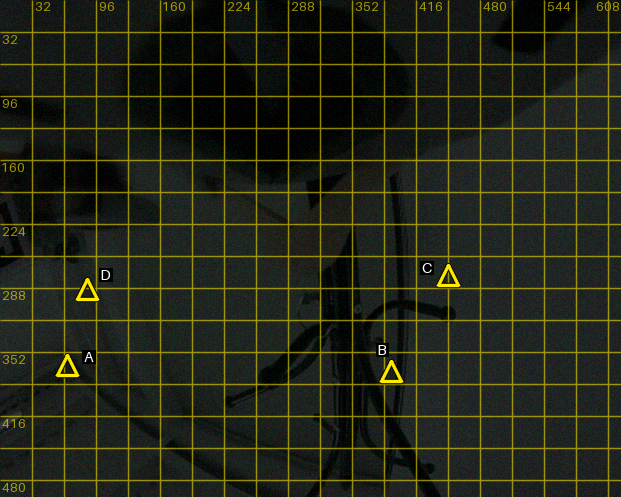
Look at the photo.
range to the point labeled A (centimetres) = 219.3
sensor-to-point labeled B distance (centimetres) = 75.6
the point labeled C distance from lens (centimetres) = 52.1
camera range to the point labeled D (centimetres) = 162.2
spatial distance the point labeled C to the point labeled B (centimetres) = 44.6
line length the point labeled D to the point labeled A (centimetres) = 228.7
